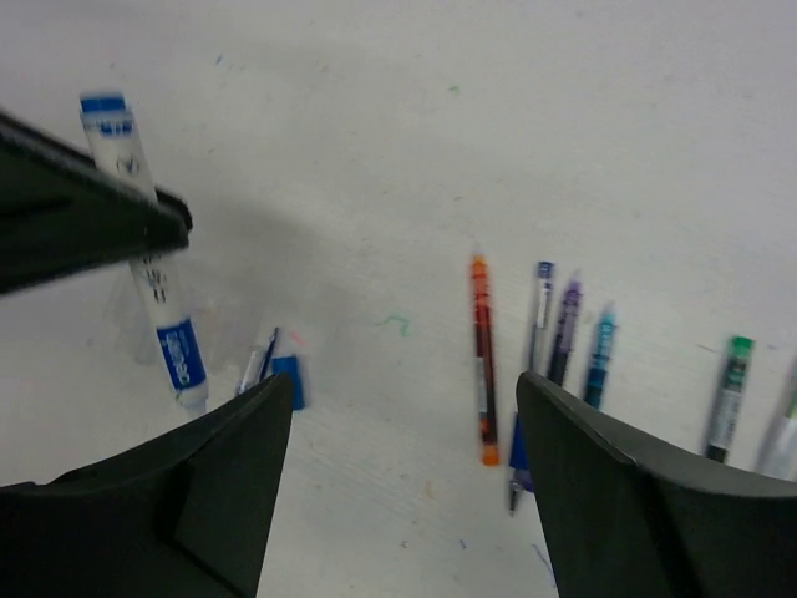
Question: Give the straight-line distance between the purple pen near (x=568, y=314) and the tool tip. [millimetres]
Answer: That's about 147 millimetres.

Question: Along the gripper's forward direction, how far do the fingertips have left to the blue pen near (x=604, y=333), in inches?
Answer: 3.0 inches in the pointing direction.

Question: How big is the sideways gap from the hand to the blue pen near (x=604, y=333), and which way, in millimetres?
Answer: Looks like 107 millimetres to the right.

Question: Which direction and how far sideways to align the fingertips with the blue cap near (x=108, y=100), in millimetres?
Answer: From here, 93 millimetres to the left.

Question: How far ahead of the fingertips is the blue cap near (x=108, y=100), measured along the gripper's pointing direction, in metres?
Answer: 0.065 metres more.

